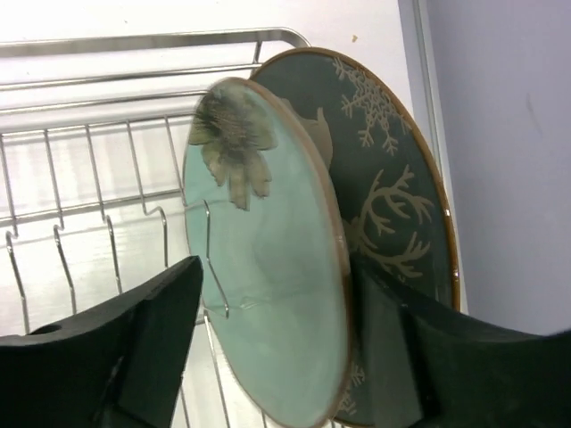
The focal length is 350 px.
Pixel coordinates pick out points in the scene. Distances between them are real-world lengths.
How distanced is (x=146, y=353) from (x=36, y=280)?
0.248 meters

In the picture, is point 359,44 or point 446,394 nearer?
point 446,394

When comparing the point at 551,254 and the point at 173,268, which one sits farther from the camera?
the point at 551,254

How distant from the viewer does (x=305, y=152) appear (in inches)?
5.56

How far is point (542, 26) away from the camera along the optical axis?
11.68 inches

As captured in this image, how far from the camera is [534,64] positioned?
30.6 cm

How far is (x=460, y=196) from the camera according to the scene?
1.319 ft

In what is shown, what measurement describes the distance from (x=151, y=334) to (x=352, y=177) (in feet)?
0.387

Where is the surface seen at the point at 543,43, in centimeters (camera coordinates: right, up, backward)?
(21.8, 14.8, -29.7)

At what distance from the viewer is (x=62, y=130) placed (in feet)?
0.942

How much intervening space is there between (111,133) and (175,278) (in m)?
0.233

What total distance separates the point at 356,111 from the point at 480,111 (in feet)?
0.895

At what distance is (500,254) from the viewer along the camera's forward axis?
364 millimetres

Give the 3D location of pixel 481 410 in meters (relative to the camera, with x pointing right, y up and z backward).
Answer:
(0.031, -0.031, -0.056)

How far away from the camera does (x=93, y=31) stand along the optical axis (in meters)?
0.297

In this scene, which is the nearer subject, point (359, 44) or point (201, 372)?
point (201, 372)

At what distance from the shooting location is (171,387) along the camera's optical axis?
11.1 centimetres
